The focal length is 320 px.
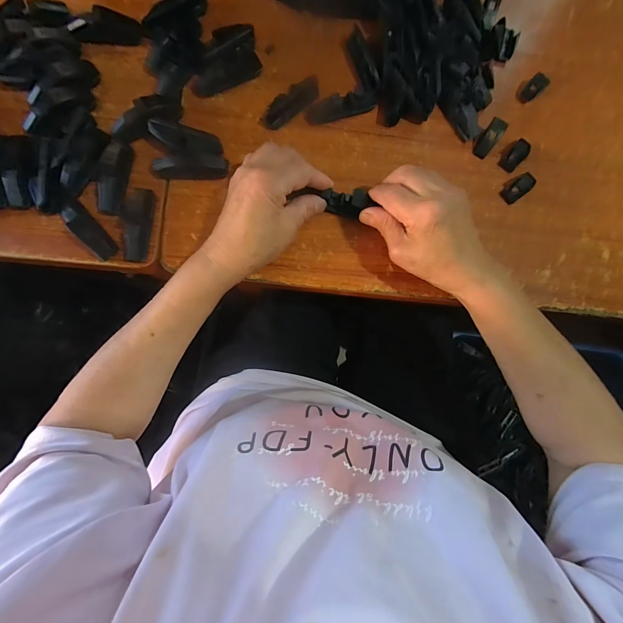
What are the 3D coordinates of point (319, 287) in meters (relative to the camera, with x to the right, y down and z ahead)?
(0.008, -0.025, 0.335)

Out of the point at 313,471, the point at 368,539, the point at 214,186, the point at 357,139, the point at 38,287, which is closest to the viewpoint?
the point at 368,539

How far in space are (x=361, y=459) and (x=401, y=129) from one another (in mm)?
348

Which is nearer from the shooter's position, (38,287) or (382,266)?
(382,266)

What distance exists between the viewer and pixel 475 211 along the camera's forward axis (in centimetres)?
36.4

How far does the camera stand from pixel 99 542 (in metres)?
0.167

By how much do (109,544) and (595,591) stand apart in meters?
0.272

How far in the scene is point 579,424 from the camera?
280 millimetres

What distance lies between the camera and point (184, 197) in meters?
0.329

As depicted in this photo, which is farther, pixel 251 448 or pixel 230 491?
pixel 251 448

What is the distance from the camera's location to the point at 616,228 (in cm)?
36.8

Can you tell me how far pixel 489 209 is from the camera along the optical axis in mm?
361

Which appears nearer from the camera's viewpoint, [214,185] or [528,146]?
[214,185]

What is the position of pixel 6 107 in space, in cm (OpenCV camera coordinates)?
(-32.0, -21.4, 33.7)

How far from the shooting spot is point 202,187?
0.326 m

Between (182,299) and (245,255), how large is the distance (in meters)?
0.067

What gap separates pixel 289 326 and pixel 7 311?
1.865 feet

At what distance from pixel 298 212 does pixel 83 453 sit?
0.266 m

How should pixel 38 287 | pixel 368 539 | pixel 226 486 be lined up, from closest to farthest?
1. pixel 368 539
2. pixel 226 486
3. pixel 38 287

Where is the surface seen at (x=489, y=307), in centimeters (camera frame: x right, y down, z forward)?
(16.3, -0.4, 29.3)

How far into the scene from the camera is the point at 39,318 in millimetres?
648

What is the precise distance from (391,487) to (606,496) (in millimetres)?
162

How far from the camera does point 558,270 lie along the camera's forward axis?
14.11 inches
